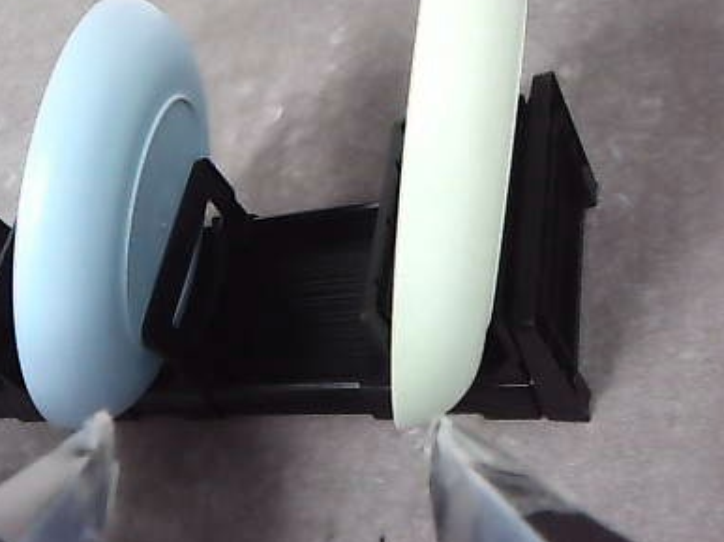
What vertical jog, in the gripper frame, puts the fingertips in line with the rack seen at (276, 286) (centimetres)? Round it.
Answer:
10 cm down
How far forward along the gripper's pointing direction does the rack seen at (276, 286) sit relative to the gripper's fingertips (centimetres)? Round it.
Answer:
Approx. 31 cm
